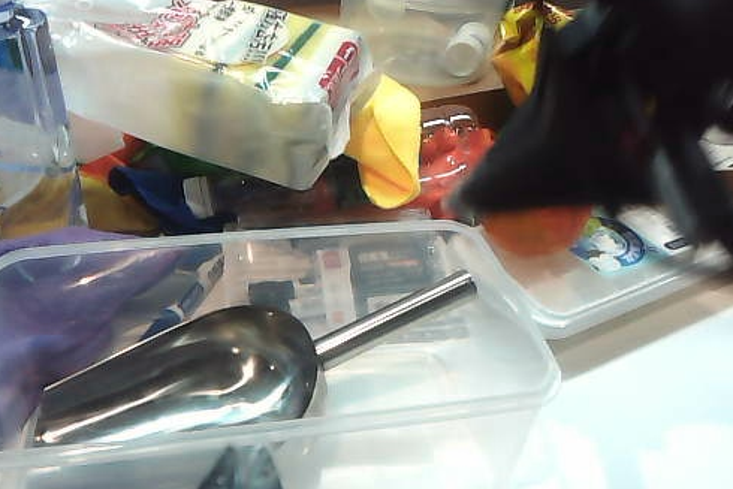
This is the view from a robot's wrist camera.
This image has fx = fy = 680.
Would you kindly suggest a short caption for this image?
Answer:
Metal scoop in a clear plastic container
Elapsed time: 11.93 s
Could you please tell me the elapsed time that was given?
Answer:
11.93 s
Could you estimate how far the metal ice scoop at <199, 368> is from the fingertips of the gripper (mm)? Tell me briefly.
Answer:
The metal ice scoop at <199, 368> is located 312 mm from the end effector's fingertips.
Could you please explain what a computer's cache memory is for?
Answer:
Cache memory keeps frequently used data close to the processor so it can be accessed more quickly.
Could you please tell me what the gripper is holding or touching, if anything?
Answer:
It appears to be at or near a blurry, rounded orange object, though it isn't clear whether it is gripping it.
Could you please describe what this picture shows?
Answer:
A shiny metal scoop rests in a clear plastic container, with a cluttered mix of packages and colourful items behind it and a blurry black gripper at the upper right.
